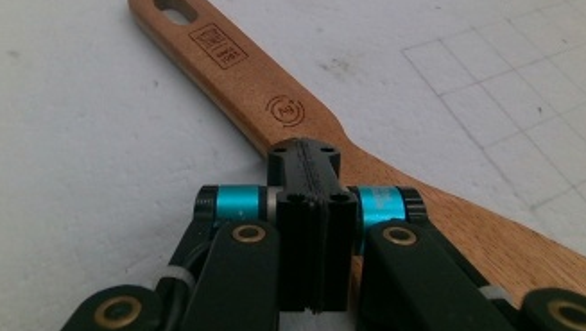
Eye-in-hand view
what's the real distance the spot at pixel (224, 120) to the spatula located at (267, 101) 22 millimetres
How much distance separates the camera from the spatula located at (267, 101)? 107 millimetres
Is the spot at pixel (563, 111) farther from the camera than the spot at pixel (230, 170), or is it the other way around? The spot at pixel (563, 111)
Estimate how far from the lens the spot at pixel (536, 138) is. 142 millimetres
Please report the distance between the lens and the spot at pixel (101, 174). 106 millimetres
